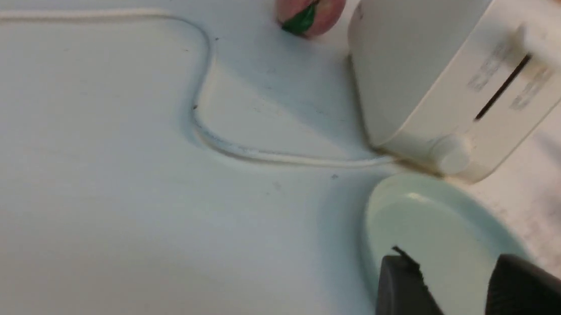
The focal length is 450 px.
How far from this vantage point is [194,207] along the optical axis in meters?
0.26

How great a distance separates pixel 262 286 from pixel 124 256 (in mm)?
75

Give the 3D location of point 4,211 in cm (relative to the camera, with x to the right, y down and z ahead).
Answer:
(-12.3, 2.4, 20.2)

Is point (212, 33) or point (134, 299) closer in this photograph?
point (134, 299)

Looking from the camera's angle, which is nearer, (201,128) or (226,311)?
(226,311)

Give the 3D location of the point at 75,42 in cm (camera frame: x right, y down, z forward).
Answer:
(-14.0, -7.9, 31.4)

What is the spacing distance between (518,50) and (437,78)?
0.06m

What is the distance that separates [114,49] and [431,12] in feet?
0.86

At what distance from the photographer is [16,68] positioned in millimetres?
269

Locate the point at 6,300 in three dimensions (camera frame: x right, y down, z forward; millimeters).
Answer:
(-107, 56, 176)

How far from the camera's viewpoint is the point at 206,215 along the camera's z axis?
10.28 inches

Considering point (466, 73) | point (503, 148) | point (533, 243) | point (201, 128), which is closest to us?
point (201, 128)

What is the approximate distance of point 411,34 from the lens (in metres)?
0.41

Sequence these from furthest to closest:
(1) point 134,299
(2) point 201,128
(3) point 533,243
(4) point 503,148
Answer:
(3) point 533,243 → (4) point 503,148 → (2) point 201,128 → (1) point 134,299

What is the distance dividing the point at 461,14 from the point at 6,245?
1.102 ft

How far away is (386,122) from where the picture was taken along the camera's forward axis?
387 mm

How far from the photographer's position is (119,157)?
0.848ft

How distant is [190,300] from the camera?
0.716 feet

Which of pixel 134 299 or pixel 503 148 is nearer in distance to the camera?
pixel 134 299

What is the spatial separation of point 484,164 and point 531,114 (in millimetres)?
57

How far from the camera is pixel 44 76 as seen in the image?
0.28 metres

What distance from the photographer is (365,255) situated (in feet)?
1.00

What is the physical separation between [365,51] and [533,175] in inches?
11.94
